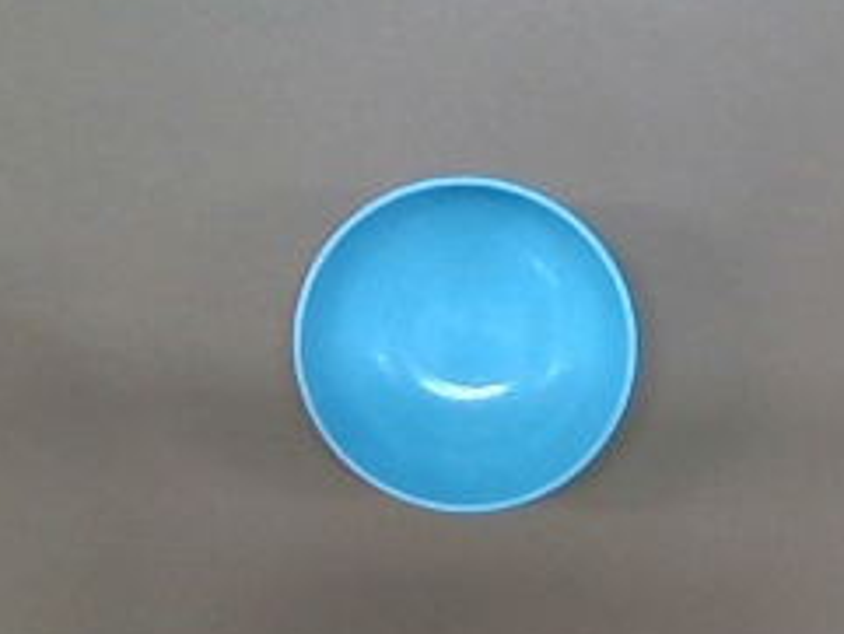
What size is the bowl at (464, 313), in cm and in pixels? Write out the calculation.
Real size ≈ 13.5 cm
Edges: (295, 345), (635, 345)
Size in pixels = 635 - 295 = 340 px
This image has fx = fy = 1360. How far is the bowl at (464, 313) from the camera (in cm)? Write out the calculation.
Depth = focal length × real size / size in pixels = 1360 × 13.5 / 340 = 54.0 cm
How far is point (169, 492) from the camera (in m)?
0.605
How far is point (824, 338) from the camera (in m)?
0.590
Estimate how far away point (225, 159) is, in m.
0.573
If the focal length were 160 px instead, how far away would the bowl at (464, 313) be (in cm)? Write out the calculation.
Depth = focal length × real size / size in pixels = 160 × 13.5 / 340 = 6.4 cm
